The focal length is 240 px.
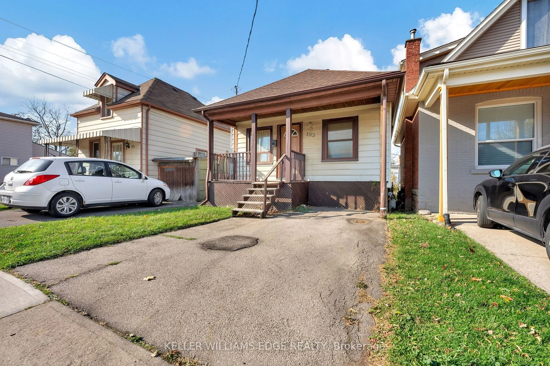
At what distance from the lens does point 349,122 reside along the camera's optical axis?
28.3 feet

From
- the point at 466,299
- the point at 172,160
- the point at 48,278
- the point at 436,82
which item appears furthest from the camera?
the point at 172,160

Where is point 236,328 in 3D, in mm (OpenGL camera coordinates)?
(-298, -1120, -1836)

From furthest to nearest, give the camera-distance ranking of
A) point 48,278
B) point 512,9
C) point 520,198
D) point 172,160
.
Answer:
1. point 172,160
2. point 512,9
3. point 520,198
4. point 48,278

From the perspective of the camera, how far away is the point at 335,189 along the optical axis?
8398 millimetres

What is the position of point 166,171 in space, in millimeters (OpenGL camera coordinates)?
(-5278, 568, -11625)

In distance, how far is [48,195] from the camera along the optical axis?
5980 mm

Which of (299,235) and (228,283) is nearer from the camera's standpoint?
(228,283)

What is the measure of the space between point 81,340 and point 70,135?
1441cm

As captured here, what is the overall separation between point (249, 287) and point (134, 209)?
700cm

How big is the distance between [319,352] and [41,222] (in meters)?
6.80

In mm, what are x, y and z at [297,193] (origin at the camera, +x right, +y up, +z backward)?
(736, -360, -7844)

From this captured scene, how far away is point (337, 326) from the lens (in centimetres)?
188

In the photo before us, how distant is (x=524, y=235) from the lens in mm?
4289

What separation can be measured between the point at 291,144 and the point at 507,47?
672 cm

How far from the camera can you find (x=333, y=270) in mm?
2943

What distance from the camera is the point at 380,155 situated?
7953 mm

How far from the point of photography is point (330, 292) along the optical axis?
2.40 meters

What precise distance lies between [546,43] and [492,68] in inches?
139

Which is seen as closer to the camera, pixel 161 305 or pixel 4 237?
pixel 161 305

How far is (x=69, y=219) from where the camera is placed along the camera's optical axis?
5.64 m

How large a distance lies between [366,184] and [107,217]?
301 inches

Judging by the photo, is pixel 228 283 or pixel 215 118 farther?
pixel 215 118
